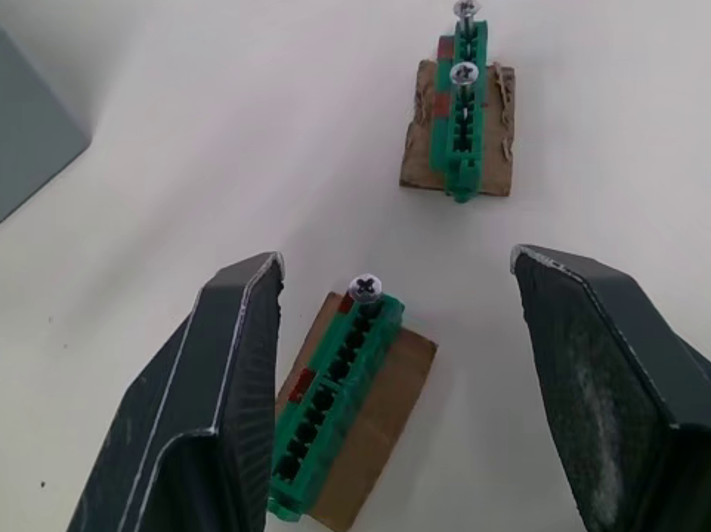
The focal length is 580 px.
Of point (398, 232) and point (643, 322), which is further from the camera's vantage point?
point (398, 232)

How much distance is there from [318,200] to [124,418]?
9.4 centimetres

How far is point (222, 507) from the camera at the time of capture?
0.209 feet

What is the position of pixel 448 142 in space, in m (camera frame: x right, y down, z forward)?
(0.022, -0.029, 0.135)

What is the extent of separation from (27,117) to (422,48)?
0.353 ft

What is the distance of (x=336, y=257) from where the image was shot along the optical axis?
0.141m

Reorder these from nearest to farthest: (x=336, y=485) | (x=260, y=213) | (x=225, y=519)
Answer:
(x=225, y=519), (x=336, y=485), (x=260, y=213)

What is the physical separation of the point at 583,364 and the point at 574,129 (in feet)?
0.304

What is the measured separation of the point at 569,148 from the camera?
0.147 metres

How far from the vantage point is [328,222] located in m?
0.146

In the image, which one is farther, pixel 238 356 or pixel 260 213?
pixel 260 213

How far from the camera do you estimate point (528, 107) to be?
0.501 ft

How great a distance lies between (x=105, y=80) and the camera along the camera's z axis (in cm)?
17.1

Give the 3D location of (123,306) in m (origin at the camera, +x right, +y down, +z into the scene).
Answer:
(-0.058, 0.010, 0.143)

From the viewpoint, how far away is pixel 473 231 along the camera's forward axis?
0.140 m

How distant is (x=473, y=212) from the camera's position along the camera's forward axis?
142mm

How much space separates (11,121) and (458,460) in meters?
0.129

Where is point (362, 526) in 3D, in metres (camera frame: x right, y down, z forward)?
(0.001, 0.051, 0.116)

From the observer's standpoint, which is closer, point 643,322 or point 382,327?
point 643,322

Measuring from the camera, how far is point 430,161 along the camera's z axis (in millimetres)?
139

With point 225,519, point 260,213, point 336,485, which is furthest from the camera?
point 260,213

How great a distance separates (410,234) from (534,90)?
54mm

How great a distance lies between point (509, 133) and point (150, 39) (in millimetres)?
114
